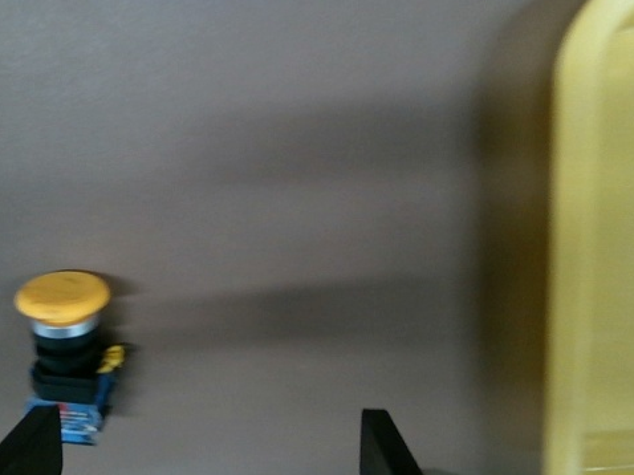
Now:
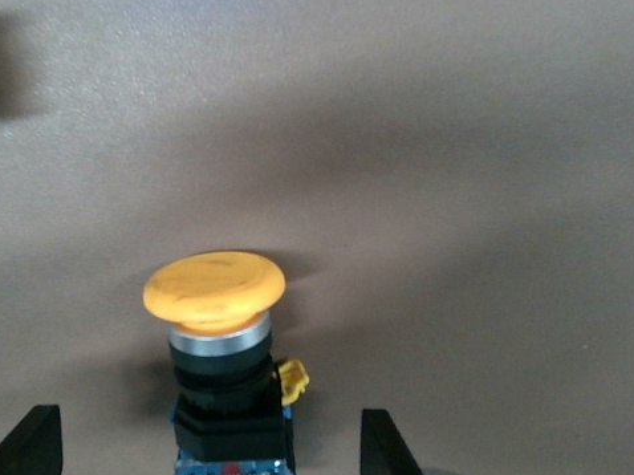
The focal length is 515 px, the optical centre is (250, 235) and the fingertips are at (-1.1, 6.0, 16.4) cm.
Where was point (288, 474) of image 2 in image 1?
[97, 415]
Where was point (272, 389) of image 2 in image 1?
[92, 362]
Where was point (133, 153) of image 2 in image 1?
[31, 196]
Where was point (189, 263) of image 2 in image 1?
[53, 277]
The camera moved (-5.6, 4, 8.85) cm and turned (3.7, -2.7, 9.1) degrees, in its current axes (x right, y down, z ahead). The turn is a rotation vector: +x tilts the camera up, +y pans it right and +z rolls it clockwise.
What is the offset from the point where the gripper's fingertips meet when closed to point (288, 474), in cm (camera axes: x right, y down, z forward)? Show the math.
In image 1: (97, 415)
Lens distortion: small
With the camera's turn undone = (97, 415) rotated by (-3.7, 2.7, -9.1) degrees = (153, 471)
Parallax in x = 153 - 288 = -135 px
Pixels from centre = 153 - 250 = -97 px
Depth = (focal length * move right - pixels from centre * move ahead) / parallax = (515 * (-5.6) - (-97) * 8.85) / (-135) = (-2884 - (-858.45)) / (-135) = -2025.55 / (-135) = 15.0 cm
Right of the camera = (x - centre x) * depth / focal length = (288 - 250) * 15.0 / 515 = 1.1 cm
Down from the camera = (y - centre y) * depth / focal length = (474 - 235) * 15.0 / 515 = 7.0 cm
Offset = (right, down, depth) - fingertips = (1.1, 7.0, 15.0) - (-1.1, 6.0, 16.4) = (2.2, 1.0, -1.4) cm
Is that point where the fingertips would close? maybe
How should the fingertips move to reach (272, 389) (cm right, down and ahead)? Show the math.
In image 1: (92, 362)
Lens distortion: small
With the camera's turn undone = (92, 362) rotated by (-3.7, 2.7, -9.1) degrees = (140, 418)
Parallax in x = 140 - 272 = -132 px
Pixels from centre = 140 - 250 = -110 px
Depth = (focal length * move right - pixels from centre * move ahead) / parallax = (515 * (-5.6) - (-110) * 8.85) / (-132) = (-2884 - (-973.5)) / (-132) = -1910.5 / (-132) = 14.5 cm
Right of the camera = (x - centre x) * depth / focal length = (272 - 250) * 14.5 / 515 = 0.6 cm
Down from the camera = (y - centre y) * depth / focal length = (389 - 235) * 14.5 / 515 = 4.3 cm
Offset = (right, down, depth) - fingertips = (0.6, 4.3, 14.5) - (-1.1, 6.0, 16.4) = (1.7, -1.7, -1.9) cm
Is that point where the fingertips would close? no
